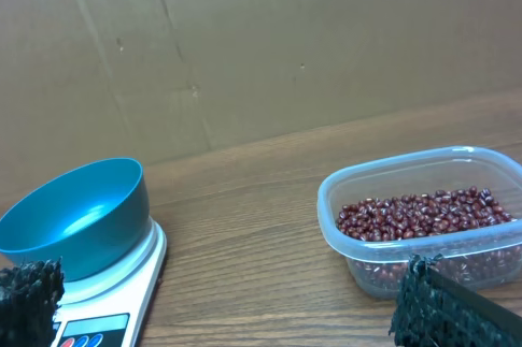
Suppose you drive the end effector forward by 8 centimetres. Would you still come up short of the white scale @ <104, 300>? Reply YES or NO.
YES.
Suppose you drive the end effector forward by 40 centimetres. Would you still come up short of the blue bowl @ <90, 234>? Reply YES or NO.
NO.
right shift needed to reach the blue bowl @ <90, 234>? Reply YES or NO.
NO.
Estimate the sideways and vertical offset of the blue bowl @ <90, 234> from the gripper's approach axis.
In the gripper's own frame, pointing the fingers straight at the blue bowl @ <90, 234> calls for a shift of 13.2 centimetres left and 13.2 centimetres down.
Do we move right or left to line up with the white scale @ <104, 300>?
Left for the white scale @ <104, 300>.
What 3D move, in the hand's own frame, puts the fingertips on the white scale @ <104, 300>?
Move 12.6 centimetres left, 20.2 centimetres down and 17.6 centimetres forward.
